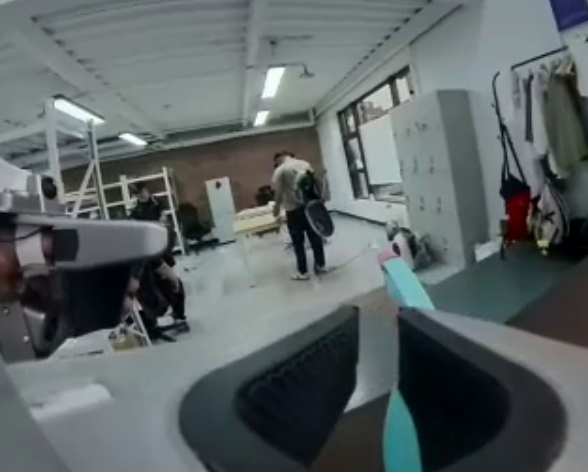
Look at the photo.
Q: Distance of the surface at [478, 76] from the lens?
A: roughly 1.93 m
Q: How far off is the surface at [134, 4] from the surface at [380, 111]?
A: roughly 3.72 m
Q: Roughly how far is the surface at [478, 76] from the surface at [348, 132] in the actual scene?
A: roughly 3.43 m
Q: How far away does the surface at [493, 219] sit from the point where this was shot?
A: roughly 2.33 m
Q: Need the farther of the surface at [348, 132] and the surface at [134, 4] from the camera.
A: the surface at [348, 132]
Q: please estimate depth for the surface at [487, 175]
A: roughly 2.24 m
Q: Distance, the surface at [444, 277] to the surface at [493, 219]?
A: roughly 0.76 m
Q: Figure out whether the surface at [444, 277] or the surface at [380, 111] is nearer the camera.
A: the surface at [444, 277]
